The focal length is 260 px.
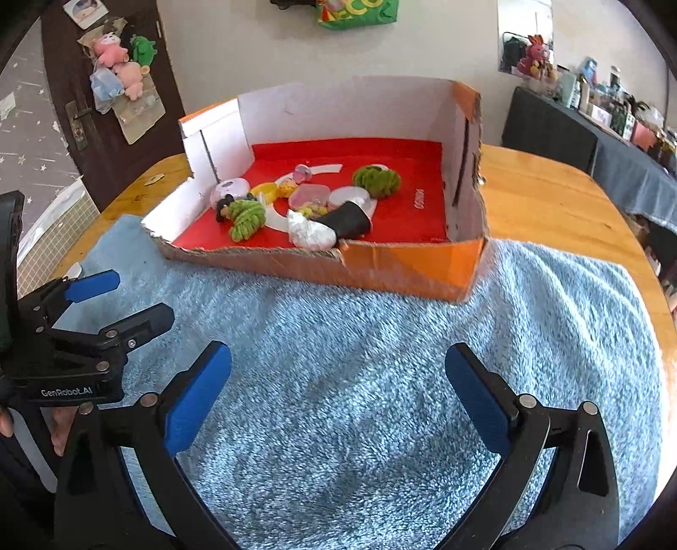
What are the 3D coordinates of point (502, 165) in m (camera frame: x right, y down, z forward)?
(0.232, -0.146, 0.289)

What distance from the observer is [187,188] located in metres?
0.243

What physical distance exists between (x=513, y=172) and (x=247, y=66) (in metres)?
1.372

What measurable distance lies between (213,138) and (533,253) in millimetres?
351

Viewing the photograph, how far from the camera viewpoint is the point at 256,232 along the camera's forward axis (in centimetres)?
22.3

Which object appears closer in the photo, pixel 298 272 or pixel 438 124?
pixel 298 272

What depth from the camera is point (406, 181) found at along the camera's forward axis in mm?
256

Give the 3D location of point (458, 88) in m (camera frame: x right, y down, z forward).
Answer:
(0.112, -0.166, 0.177)

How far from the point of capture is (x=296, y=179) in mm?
265

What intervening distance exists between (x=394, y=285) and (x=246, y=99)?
1.004 ft

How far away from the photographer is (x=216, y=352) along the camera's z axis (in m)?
0.094

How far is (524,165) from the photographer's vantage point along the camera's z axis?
0.948 feet

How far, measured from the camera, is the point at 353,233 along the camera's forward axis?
0.190 m

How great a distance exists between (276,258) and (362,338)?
0.069 meters

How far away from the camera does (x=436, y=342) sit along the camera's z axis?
0.140 m

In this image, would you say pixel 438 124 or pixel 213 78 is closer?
pixel 438 124

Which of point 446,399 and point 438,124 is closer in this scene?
point 446,399
